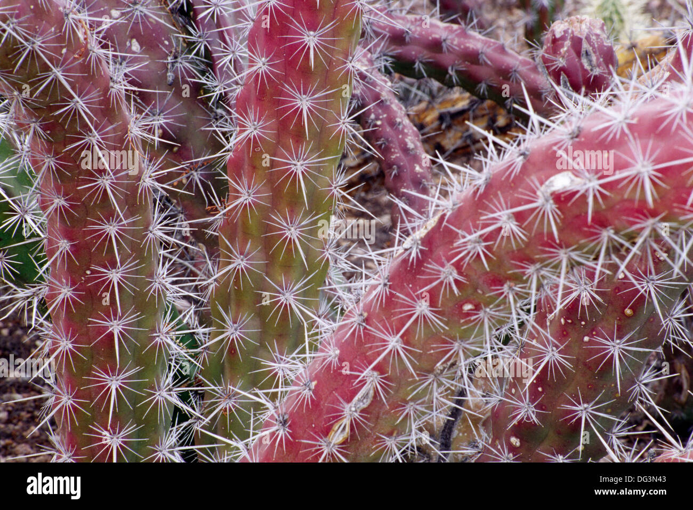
the reddish cactus segment at (582, 366) width estimate	2.6 inches.
the curved cactus stem at (462, 60) real width	1.8 inches.
distance from camera to the curved cactus stem at (462, 60)	26.0 inches.
